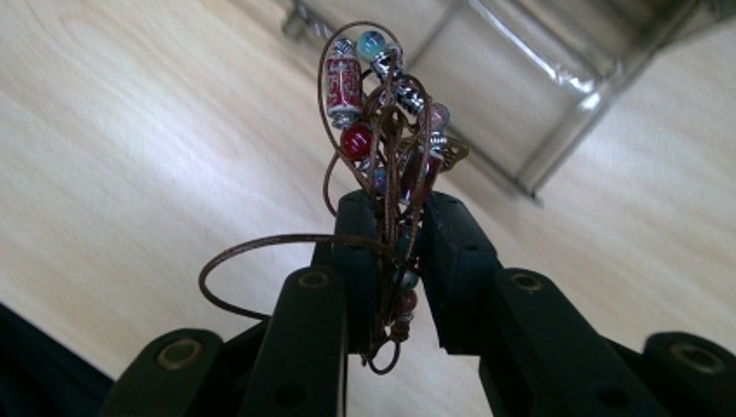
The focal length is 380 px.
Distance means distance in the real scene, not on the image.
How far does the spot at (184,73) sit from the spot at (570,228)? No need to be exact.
roughly 20 centimeters
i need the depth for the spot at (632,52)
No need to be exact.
Approximately 17 centimeters.
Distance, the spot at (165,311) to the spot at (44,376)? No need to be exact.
approx 8 centimeters
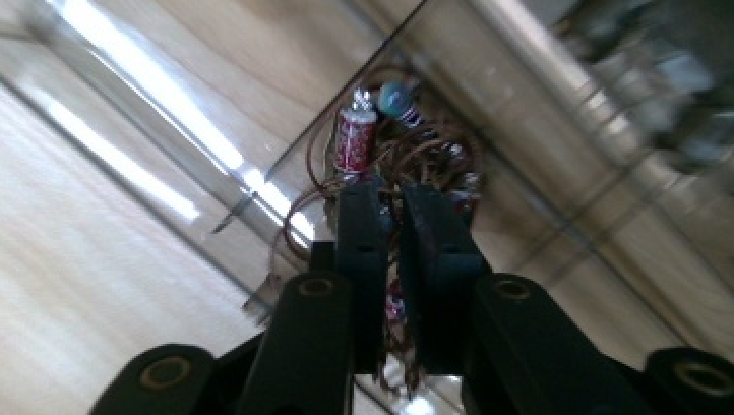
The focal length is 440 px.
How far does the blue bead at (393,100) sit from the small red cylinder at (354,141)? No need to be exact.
roughly 2 centimeters
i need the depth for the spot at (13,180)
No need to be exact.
Approximately 13 centimeters.
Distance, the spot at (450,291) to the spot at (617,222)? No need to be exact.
approx 8 centimeters
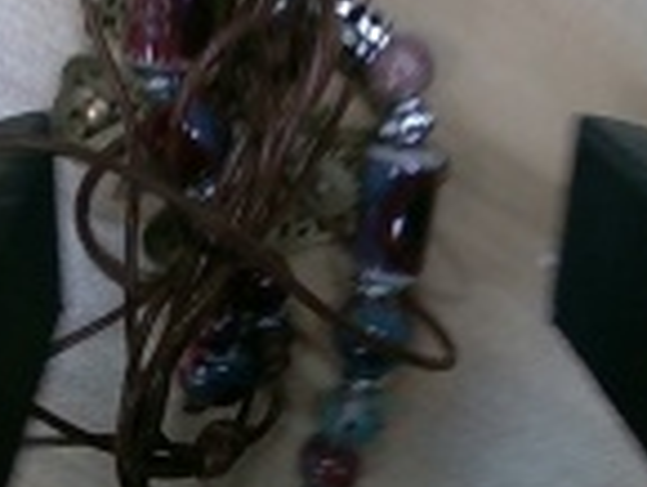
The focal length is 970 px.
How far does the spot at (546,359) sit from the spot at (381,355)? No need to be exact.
roughly 2 centimeters
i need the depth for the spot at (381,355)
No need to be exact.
Approximately 13 centimeters.
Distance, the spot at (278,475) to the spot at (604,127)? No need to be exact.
approx 6 centimeters
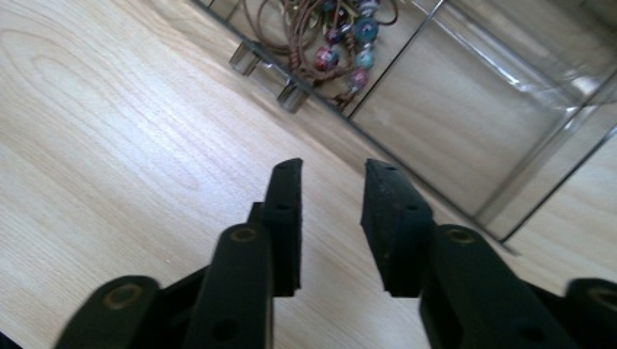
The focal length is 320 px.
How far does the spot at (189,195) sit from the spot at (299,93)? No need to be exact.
roughly 7 centimeters
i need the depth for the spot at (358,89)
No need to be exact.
Approximately 14 centimeters.
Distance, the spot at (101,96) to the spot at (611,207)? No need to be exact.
approx 24 centimeters
